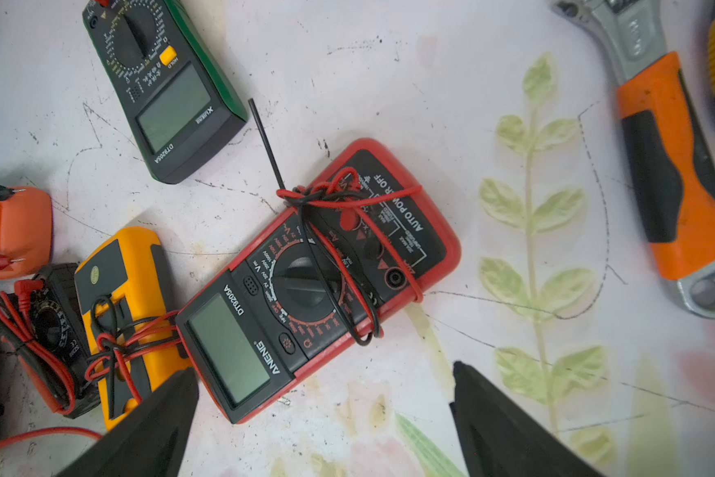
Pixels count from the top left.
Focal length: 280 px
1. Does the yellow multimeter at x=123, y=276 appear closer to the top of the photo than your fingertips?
Yes
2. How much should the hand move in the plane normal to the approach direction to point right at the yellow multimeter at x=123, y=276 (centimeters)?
Left 14.8 cm and down 3.5 cm
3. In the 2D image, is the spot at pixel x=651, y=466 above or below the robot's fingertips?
Below
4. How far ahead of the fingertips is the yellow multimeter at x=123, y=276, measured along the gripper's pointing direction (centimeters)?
10.4 cm
